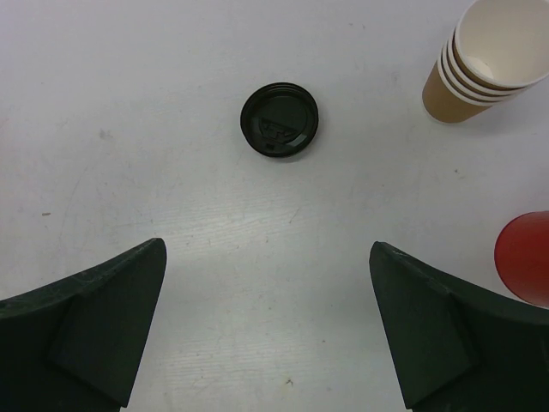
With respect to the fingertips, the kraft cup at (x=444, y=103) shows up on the right side of the frame.
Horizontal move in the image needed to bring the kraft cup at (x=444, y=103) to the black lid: left.
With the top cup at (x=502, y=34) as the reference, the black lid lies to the left in the picture.
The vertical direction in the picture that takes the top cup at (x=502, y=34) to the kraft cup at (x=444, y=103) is down.
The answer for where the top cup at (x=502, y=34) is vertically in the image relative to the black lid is up.
